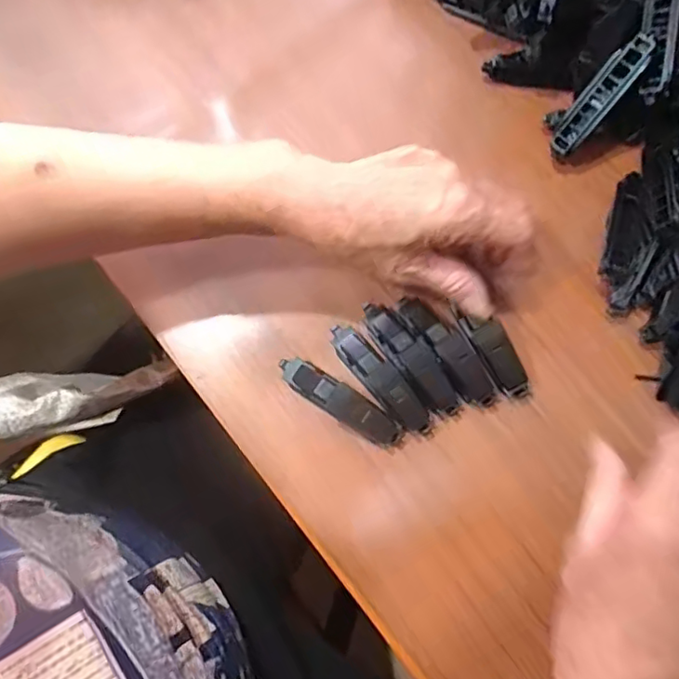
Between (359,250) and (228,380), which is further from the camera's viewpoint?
(228,380)

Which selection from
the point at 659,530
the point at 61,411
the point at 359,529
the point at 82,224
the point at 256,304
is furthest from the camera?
the point at 61,411

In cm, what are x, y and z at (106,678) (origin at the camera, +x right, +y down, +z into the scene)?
(-10.3, 15.0, 26.2)

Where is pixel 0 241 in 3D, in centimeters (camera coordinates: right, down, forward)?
(-16.2, -4.7, 28.4)

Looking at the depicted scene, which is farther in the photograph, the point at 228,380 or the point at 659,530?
the point at 228,380

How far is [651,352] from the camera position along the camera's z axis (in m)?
0.365

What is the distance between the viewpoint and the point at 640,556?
0.247 metres

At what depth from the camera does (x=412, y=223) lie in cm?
30.0

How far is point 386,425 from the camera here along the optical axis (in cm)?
34.5

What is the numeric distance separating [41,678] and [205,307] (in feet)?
0.695

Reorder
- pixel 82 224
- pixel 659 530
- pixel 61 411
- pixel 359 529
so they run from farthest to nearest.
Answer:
1. pixel 61 411
2. pixel 359 529
3. pixel 82 224
4. pixel 659 530

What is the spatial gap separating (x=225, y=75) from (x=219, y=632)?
36.5 centimetres

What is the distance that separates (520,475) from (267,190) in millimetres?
216

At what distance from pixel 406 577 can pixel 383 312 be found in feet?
0.506

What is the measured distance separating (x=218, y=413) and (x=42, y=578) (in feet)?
0.425

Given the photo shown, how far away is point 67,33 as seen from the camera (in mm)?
416

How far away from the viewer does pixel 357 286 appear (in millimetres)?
370

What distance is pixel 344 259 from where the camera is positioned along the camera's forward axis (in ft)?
1.014

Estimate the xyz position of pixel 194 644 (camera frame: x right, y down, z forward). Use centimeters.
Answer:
(-8.5, 17.8, 34.8)

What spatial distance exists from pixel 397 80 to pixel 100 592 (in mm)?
368

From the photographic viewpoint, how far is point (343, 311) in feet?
1.218

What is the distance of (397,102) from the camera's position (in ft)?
1.360

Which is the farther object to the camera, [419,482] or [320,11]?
[320,11]
